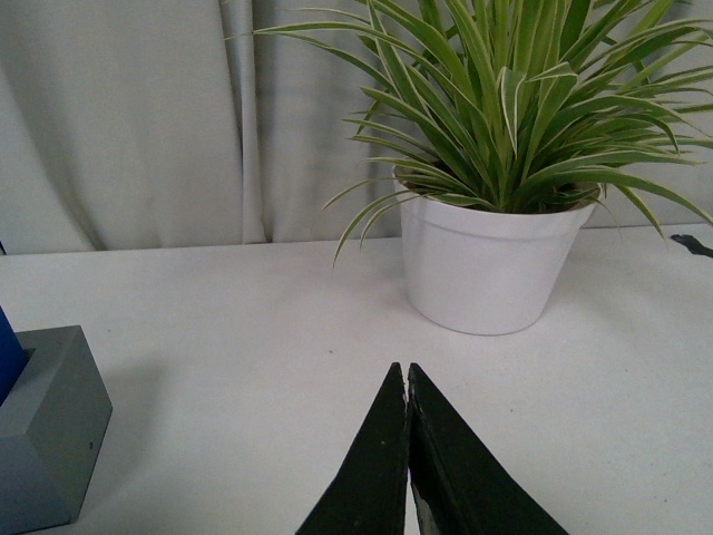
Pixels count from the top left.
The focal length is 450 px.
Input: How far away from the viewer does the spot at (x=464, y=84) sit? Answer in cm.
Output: Around 34.0 cm.
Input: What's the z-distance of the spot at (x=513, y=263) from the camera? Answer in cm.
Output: Around 36.8 cm.
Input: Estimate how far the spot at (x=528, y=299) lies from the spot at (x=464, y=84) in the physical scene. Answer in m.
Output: Around 0.195 m.
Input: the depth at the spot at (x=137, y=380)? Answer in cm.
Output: Around 37.0 cm.
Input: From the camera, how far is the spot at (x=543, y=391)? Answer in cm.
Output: Around 36.1 cm.
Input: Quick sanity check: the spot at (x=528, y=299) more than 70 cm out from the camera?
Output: Nope.
